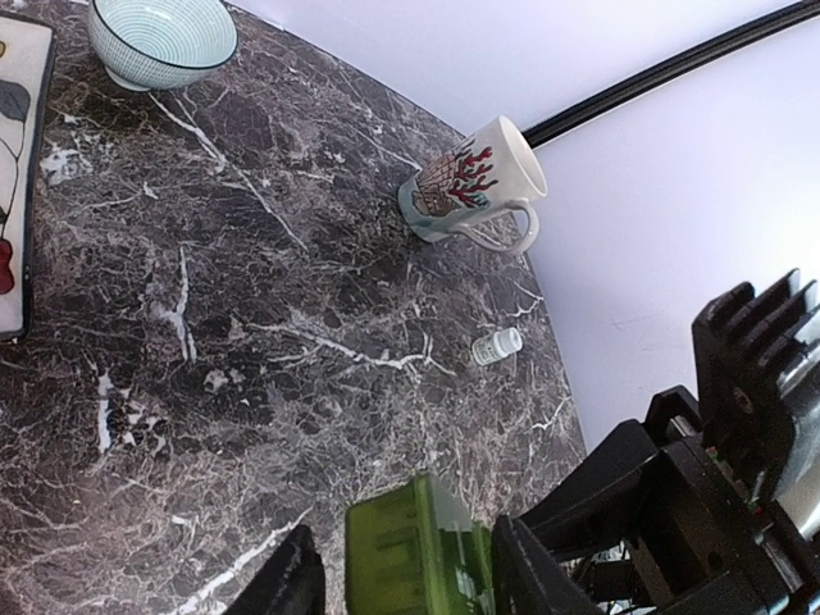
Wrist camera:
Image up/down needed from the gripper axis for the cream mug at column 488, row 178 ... up
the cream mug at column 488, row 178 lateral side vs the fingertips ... right
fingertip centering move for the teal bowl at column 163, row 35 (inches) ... 7.0 left / 6.7 up
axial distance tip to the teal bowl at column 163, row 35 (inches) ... 9.7
